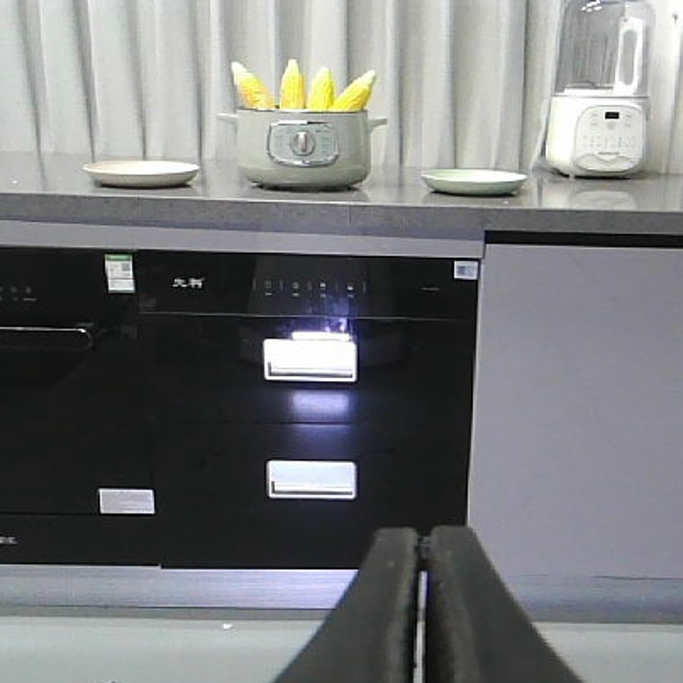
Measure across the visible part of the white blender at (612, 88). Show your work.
Physical span ≈ 21.5 cm
Edges: (555, 88), (649, 89)
Span in pixels = √((649 - 555)² + (89 - 88)²) = 94 px
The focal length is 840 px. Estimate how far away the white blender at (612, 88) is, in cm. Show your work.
Distance = focal length · physical span / span in pixels = 840 · 21.5 / 94 = 192.1 cm
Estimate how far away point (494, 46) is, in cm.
188.7
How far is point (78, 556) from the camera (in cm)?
161.7
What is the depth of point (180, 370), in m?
1.485
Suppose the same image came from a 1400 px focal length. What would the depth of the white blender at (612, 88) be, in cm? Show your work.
Distance = focal length · physical span / span in pixels = 1400 · 21.5 / 94 = 320.2 cm
